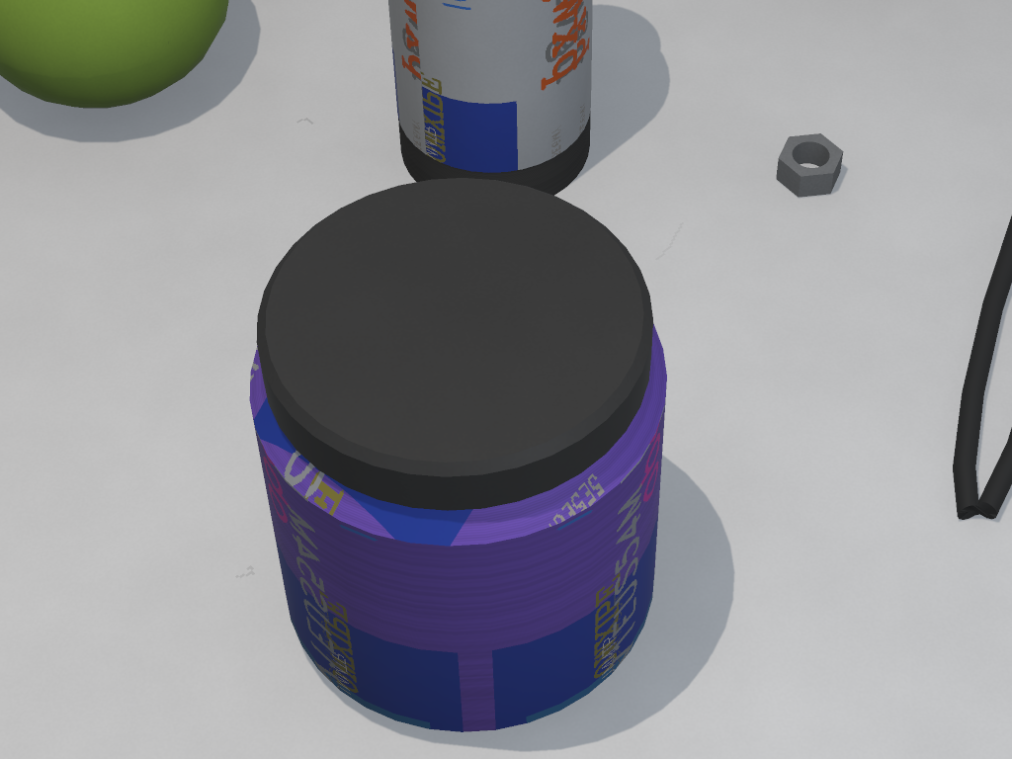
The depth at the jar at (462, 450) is 15 in.
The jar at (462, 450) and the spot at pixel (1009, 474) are 7 in apart.
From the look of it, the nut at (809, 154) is 23 in from the camera.
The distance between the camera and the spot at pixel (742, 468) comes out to 20 in.
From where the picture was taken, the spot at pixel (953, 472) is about 20 in away.
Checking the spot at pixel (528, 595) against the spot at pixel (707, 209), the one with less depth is the spot at pixel (528, 595).
